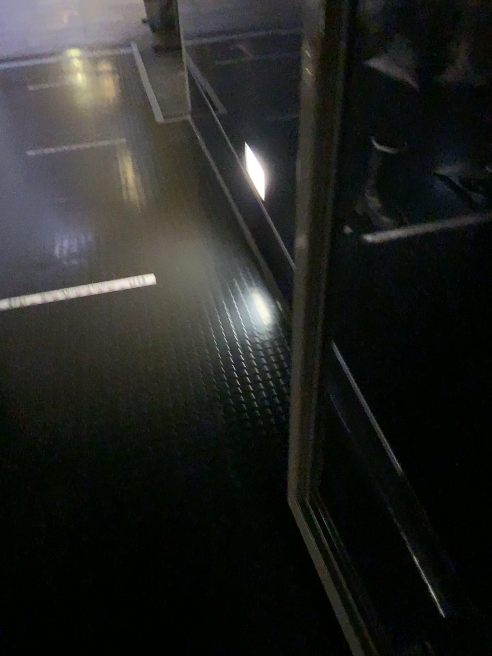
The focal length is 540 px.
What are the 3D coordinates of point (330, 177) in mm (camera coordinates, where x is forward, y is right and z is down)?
(680, 107, -180)

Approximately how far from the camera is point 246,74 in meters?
2.12

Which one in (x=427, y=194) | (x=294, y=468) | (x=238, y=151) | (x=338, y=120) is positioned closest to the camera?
(x=338, y=120)

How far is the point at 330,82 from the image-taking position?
23.9 inches

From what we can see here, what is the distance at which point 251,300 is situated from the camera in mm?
1989

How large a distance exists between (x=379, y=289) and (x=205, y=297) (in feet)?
4.53

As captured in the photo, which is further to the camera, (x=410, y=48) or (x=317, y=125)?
(x=317, y=125)

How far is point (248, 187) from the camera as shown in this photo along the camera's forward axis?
214cm

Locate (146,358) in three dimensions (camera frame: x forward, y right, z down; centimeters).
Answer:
(175, -32, 12)

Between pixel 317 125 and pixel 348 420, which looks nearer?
pixel 317 125

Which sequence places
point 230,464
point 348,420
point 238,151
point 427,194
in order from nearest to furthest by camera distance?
point 427,194, point 348,420, point 230,464, point 238,151

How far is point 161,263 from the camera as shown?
2.20 m

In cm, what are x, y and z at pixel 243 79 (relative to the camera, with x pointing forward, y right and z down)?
(216, -1, -96)

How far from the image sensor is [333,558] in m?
1.06

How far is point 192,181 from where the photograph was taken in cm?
281

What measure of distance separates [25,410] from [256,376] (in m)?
0.69

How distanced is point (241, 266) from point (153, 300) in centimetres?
38

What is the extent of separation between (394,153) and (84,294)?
62.5 inches

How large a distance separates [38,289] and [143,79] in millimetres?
2656

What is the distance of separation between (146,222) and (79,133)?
4.49ft

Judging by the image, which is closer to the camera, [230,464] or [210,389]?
[230,464]

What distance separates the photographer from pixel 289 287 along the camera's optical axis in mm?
1788

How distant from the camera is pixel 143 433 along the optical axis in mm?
1516
